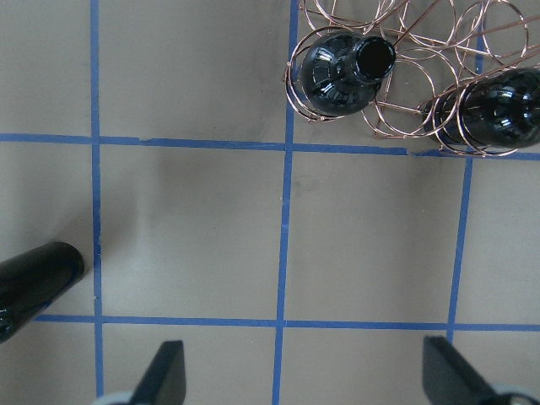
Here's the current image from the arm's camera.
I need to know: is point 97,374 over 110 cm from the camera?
no
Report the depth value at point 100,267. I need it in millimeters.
516 mm
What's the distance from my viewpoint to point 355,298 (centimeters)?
53.2 cm
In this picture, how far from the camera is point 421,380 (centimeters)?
55.2 cm
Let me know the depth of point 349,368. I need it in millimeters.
546 mm
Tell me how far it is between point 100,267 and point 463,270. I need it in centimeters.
48.5 cm
